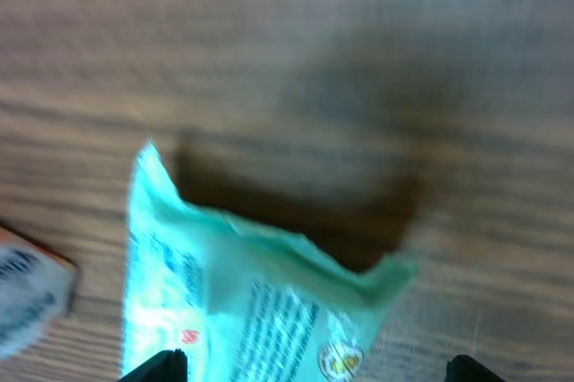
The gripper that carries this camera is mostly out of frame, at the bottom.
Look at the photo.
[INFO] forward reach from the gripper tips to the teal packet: 12 mm
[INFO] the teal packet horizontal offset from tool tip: left by 19 mm
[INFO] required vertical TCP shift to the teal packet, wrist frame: up by 13 mm
